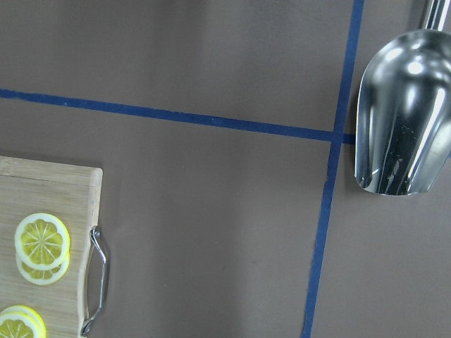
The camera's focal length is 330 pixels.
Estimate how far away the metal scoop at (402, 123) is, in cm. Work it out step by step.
True size ~ 14.1 cm
Edge pixels: (402, 34), (402, 194)
Size in the image = 194 - 34 = 160 px
Distance = focal length * true size / size in the image = 330 * 14.1 / 160 = 29.1 cm
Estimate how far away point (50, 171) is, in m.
0.338
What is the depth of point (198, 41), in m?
0.334
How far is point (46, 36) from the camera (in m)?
0.351
